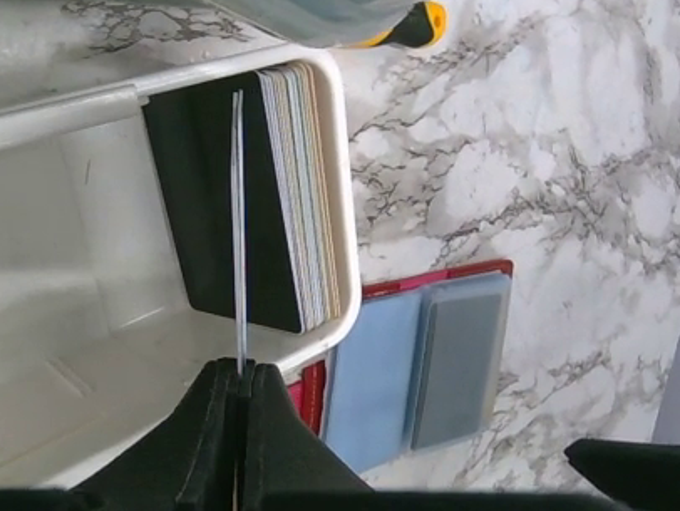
depth at point (347,350): 30.6 centimeters
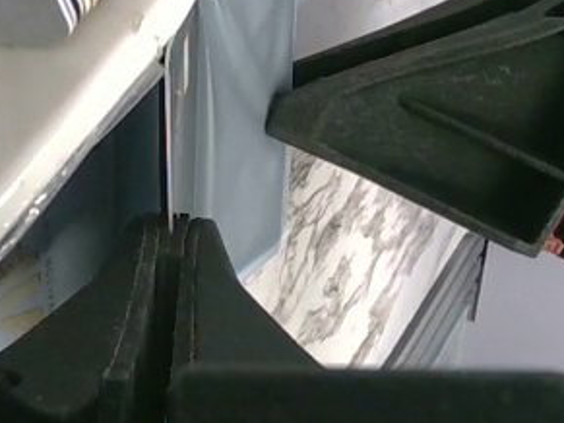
depth at point (318,175): 30.7 centimeters
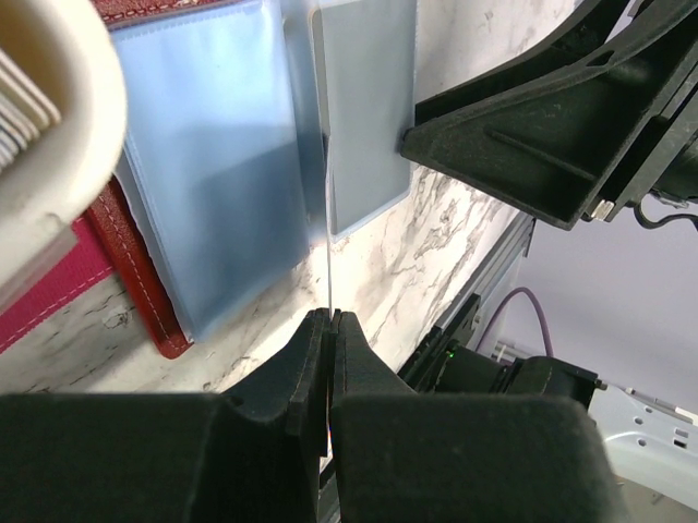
depth at point (542,265): 67.5 centimeters
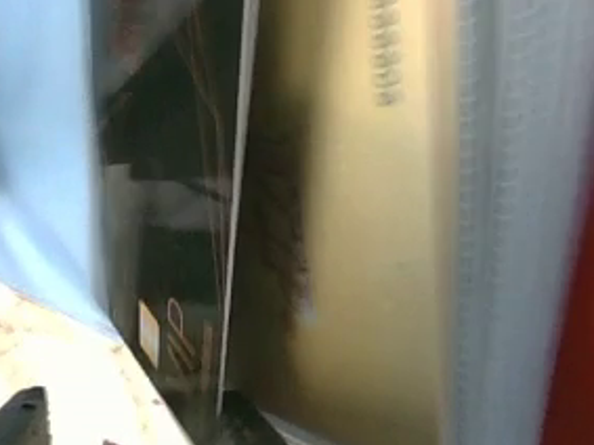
depth at point (171,194): 12.7 centimeters
